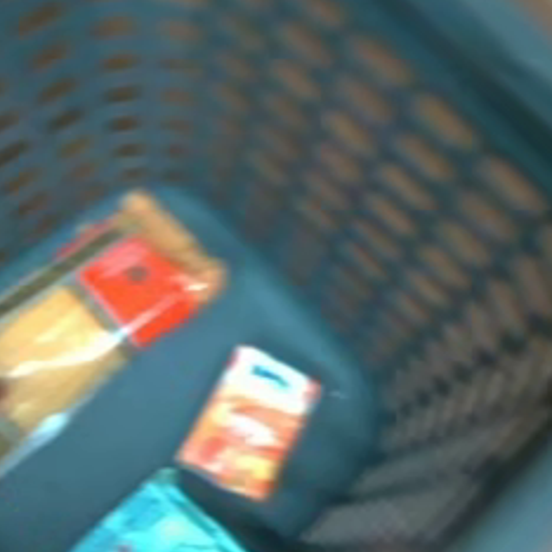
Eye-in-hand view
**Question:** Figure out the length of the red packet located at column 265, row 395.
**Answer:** 3.0 inches.

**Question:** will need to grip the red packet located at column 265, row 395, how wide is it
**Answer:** 2.0 inches.

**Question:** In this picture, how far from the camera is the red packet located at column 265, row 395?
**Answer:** 16.8 inches.

